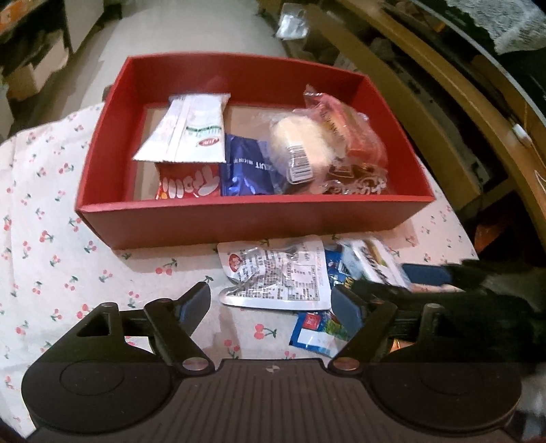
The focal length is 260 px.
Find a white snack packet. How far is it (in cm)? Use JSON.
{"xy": [279, 274], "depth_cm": 19.3}
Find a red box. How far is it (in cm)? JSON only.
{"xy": [126, 222], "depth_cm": 14.3}
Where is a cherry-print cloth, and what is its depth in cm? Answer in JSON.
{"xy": [57, 271], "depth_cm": 15.7}
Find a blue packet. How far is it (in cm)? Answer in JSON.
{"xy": [319, 333], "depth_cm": 18.9}
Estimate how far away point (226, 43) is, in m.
0.883
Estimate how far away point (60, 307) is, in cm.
14.6
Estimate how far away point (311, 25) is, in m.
0.611
